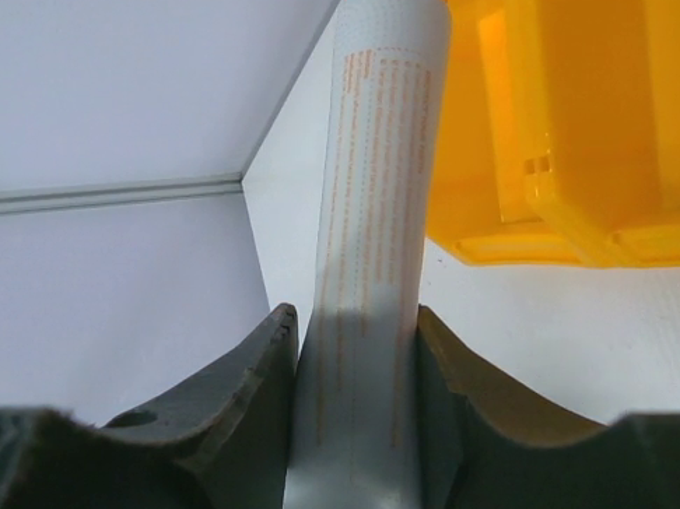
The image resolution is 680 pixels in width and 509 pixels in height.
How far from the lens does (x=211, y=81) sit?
2.269ft

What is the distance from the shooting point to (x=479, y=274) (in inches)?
16.29

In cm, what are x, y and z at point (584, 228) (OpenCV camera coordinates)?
(11.6, -1.2, 25.2)

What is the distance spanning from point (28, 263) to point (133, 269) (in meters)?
0.151

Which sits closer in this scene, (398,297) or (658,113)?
(398,297)

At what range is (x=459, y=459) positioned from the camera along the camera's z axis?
7.4 cm

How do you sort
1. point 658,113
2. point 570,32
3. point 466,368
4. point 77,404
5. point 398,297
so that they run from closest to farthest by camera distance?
point 466,368, point 398,297, point 570,32, point 658,113, point 77,404

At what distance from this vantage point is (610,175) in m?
0.255

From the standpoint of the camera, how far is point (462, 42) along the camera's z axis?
1.201 ft

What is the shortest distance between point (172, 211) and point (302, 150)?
0.371m

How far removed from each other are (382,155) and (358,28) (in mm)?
34

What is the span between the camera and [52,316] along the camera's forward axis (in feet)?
2.757

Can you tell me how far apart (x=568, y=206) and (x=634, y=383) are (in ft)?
0.425

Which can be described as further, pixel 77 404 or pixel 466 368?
pixel 77 404

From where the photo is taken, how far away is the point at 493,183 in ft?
1.233

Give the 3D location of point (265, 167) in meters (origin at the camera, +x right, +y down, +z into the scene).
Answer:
(-0.112, -0.132, 0.824)

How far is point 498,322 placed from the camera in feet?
1.313

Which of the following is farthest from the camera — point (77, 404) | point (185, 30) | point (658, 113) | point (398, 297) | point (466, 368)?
point (77, 404)

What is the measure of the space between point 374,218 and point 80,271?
2.827 feet

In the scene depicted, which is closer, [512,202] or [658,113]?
[658,113]

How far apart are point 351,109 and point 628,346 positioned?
25.4 cm

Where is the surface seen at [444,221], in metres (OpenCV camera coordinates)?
(0.069, -0.022, 0.359)

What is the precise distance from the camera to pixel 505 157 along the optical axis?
36.7 cm
